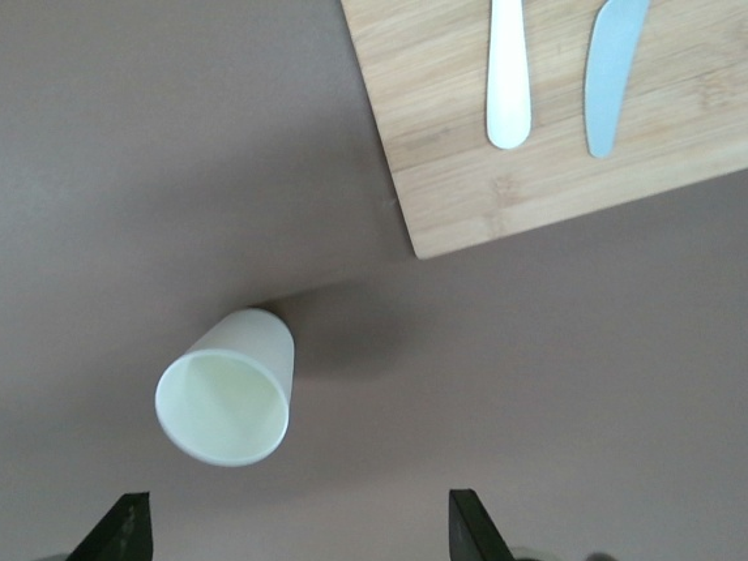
[request] Edge to edge, how wide is the cup?
[reply] 0.07 meters
